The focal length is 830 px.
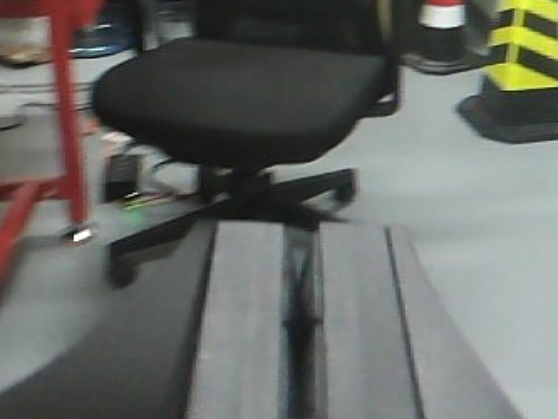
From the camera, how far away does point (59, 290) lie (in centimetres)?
169.9

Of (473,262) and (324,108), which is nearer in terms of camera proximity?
(324,108)

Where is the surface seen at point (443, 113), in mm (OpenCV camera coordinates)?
(495, -289, 2472)

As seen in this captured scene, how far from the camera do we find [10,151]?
2.250 m

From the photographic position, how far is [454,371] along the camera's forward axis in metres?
0.091

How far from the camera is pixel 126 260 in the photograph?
1674 millimetres

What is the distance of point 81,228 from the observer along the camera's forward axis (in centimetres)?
185.6

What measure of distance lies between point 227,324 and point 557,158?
221.2 centimetres

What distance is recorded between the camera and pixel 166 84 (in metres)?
1.478

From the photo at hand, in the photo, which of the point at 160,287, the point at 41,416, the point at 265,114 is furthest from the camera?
the point at 265,114

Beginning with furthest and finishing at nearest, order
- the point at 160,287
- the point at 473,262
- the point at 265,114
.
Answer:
the point at 473,262
the point at 265,114
the point at 160,287

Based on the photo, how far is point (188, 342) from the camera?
89 millimetres

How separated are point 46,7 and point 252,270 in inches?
65.95

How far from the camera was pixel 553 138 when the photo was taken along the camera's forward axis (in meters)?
2.305

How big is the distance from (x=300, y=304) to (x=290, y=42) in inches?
66.21

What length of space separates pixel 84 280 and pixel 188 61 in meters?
0.502

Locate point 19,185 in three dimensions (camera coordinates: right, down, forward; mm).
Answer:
(-580, -56, 1868)

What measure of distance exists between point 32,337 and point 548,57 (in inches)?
61.55

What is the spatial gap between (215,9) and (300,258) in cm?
168.5

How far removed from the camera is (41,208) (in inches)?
78.13

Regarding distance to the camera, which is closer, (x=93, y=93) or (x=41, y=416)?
(x=41, y=416)

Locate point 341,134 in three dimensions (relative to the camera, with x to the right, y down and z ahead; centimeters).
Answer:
(10.3, -12.3, 135.8)

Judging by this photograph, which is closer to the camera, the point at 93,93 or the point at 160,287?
the point at 160,287
